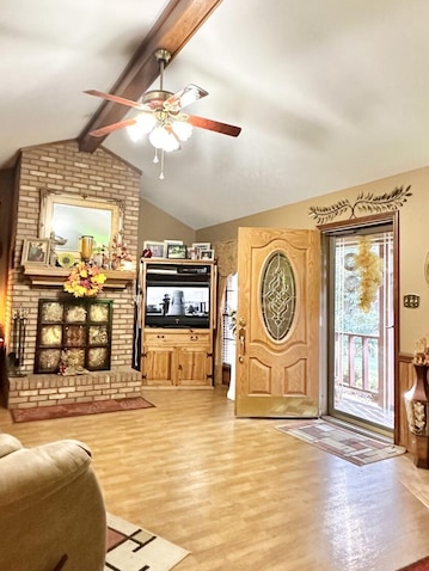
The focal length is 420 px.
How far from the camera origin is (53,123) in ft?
15.2

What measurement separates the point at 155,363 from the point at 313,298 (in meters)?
2.66

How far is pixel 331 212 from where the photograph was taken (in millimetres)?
4685

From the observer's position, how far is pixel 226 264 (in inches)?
254

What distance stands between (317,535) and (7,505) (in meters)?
1.73

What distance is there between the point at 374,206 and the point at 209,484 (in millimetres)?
2984

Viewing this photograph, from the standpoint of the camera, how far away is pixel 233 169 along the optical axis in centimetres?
517

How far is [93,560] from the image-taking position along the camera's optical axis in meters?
1.78

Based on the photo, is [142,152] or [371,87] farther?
[142,152]

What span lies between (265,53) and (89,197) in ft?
11.2

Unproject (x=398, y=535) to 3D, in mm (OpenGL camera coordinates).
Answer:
(1046, -1415, -2473)

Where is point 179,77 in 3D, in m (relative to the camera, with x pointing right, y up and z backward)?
(-0.32, 1.92, -3.76)

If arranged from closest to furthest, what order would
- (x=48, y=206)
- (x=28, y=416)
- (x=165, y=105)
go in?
(x=165, y=105) < (x=28, y=416) < (x=48, y=206)

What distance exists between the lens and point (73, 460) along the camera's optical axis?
166cm

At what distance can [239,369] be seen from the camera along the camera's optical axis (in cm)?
477

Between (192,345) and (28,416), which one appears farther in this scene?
(192,345)

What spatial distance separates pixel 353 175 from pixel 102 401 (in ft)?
13.0

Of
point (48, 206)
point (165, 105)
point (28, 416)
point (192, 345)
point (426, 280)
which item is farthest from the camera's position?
point (192, 345)

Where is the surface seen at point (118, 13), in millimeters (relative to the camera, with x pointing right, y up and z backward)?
(-633, 1802, -2682)

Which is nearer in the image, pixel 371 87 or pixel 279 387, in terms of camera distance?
pixel 371 87

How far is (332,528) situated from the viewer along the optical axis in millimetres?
2518

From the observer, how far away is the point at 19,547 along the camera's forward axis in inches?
59.1

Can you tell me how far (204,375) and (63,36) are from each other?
478 centimetres
